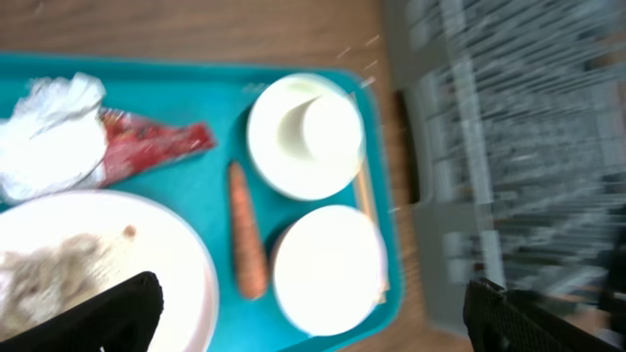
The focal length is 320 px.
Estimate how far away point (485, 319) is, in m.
0.084
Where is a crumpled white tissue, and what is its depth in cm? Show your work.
Position in the image: (49, 137)
Endpoints: (53, 79), (53, 192)
Size in the image = 192 - 79 = 113 px
Actual size ≈ 8.1 cm
Depth = focal length × actual size / size in the image = 320 × 8.1 / 113 = 22.9 cm
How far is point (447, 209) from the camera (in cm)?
37.6
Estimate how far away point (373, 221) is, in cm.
38.7
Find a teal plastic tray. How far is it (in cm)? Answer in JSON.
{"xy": [196, 191], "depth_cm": 29.5}
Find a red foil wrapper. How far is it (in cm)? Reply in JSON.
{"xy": [147, 147], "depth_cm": 26.4}
